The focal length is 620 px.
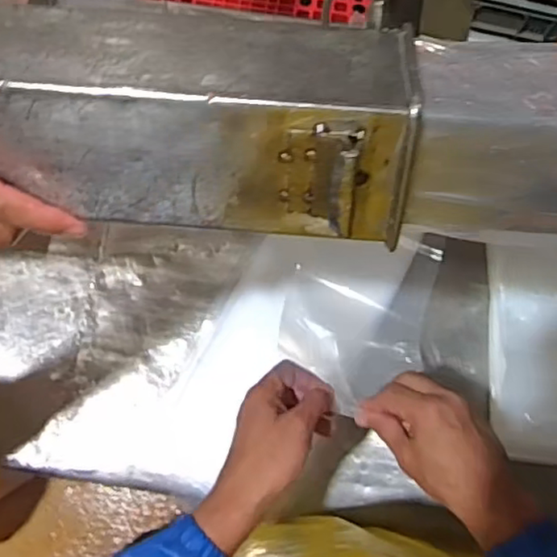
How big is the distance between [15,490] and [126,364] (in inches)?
29.74

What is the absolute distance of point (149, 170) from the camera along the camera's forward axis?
1.104 ft

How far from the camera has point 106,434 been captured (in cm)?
82.5

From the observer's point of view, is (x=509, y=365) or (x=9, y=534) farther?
(x=9, y=534)

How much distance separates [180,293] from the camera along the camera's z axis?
853mm

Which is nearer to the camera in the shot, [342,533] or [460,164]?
[460,164]

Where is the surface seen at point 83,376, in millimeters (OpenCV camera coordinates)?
(-251, 120, 840)

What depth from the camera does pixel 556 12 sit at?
1.26 metres

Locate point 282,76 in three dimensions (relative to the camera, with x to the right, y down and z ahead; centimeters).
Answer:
(0.2, -10.5, 30.8)

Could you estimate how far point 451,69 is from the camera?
0.32m

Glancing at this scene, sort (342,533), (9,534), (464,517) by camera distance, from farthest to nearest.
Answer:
(9,534), (342,533), (464,517)

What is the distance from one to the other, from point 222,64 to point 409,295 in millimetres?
551

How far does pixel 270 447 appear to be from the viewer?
0.53 meters

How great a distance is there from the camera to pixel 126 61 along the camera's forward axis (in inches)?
12.44

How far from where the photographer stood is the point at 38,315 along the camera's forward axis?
848 millimetres

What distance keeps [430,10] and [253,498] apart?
417 millimetres

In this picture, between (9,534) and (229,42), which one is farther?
(9,534)

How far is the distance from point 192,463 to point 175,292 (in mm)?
213

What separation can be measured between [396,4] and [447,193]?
6.84 inches

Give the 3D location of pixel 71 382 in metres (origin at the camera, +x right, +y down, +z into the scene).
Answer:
(-0.265, 0.127, 0.837)

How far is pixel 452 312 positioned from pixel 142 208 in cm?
56.4

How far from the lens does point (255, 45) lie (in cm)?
33.2

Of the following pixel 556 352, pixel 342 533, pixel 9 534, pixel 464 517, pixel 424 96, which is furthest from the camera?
pixel 9 534
